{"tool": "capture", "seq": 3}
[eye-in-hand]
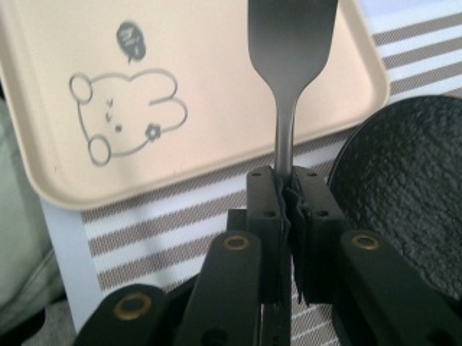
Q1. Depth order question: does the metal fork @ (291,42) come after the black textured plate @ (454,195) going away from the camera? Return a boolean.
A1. False

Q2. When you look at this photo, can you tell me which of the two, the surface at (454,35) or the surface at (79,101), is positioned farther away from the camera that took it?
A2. surface at (454,35)

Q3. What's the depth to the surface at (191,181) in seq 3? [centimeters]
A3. 22.6

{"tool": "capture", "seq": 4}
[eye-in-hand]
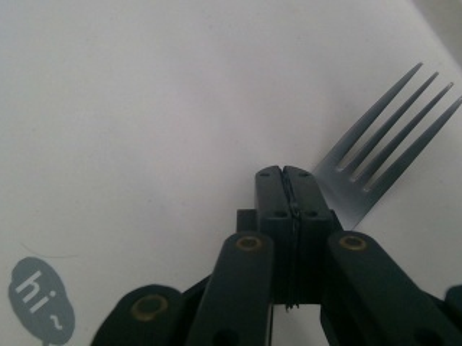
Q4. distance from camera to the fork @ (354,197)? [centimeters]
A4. 9.9

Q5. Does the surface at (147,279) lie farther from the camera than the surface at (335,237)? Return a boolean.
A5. True

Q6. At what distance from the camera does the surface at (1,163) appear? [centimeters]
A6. 12.2

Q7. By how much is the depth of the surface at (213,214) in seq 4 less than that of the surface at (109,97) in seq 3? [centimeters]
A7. 11.5

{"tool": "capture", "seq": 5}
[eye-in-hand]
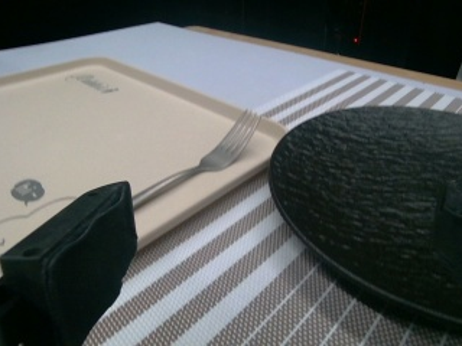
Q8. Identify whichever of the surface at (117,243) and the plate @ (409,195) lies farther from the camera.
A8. plate @ (409,195)

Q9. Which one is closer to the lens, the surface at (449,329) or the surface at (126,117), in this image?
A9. surface at (449,329)

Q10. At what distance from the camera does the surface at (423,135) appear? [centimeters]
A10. 24.6

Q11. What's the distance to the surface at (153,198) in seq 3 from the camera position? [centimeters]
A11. 22.1

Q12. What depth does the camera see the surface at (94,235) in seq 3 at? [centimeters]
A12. 21.2

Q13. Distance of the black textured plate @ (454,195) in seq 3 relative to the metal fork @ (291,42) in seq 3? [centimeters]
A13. 21.5

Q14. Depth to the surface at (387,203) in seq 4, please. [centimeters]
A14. 10.9

